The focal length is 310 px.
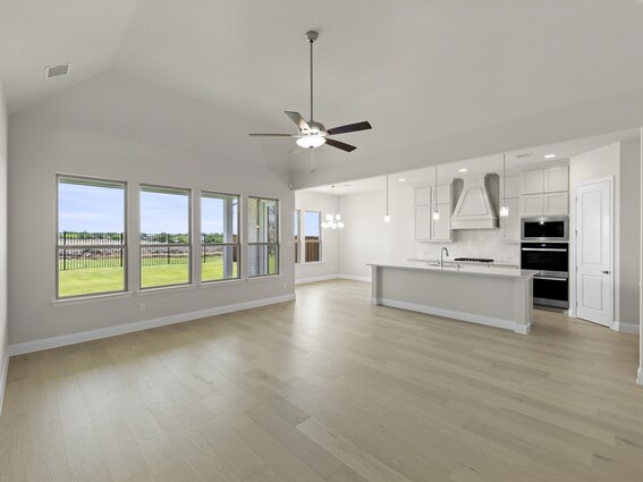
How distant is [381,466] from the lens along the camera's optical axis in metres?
1.96

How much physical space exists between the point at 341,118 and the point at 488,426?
4334 mm

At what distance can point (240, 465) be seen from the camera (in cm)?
194

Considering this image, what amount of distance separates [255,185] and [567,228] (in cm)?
592

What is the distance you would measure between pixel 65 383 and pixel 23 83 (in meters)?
3.01

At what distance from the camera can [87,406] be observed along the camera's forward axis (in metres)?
2.56

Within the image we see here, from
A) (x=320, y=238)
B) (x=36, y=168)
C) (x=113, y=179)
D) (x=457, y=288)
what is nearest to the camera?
(x=36, y=168)

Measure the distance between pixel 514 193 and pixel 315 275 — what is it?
5.79 meters

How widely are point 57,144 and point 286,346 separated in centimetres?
400

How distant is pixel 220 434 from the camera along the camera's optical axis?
2.23 meters

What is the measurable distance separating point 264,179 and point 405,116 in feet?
10.1

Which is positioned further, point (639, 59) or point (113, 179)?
point (113, 179)

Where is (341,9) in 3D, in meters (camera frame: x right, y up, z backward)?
(0.18, 2.11, -2.81)

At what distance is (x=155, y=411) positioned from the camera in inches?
99.1

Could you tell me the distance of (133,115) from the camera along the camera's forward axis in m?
4.17

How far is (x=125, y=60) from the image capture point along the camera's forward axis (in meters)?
3.44

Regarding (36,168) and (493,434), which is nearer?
(493,434)

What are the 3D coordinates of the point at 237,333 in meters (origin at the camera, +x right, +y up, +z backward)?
(-1.25, -1.38, -4.51)

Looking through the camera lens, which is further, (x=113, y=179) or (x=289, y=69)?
(x=113, y=179)

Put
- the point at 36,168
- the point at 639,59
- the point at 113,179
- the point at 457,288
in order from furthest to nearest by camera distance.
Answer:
the point at 457,288
the point at 113,179
the point at 36,168
the point at 639,59

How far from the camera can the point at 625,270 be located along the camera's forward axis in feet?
15.5

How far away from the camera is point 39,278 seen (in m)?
3.78

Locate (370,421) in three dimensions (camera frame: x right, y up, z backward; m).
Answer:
(0.37, -1.41, -2.42)
